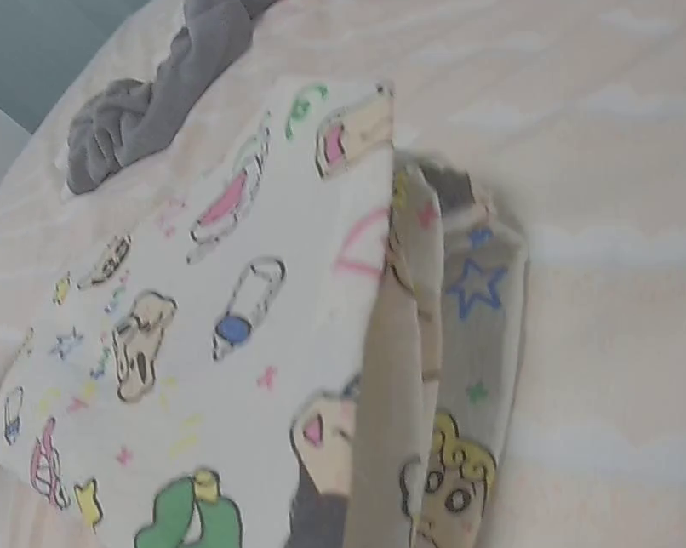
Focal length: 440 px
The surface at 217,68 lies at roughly 42.7 centimeters from the camera.
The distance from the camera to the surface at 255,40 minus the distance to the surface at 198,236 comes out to 28.9 centimeters.
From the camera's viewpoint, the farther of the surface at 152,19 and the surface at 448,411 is the surface at 152,19.
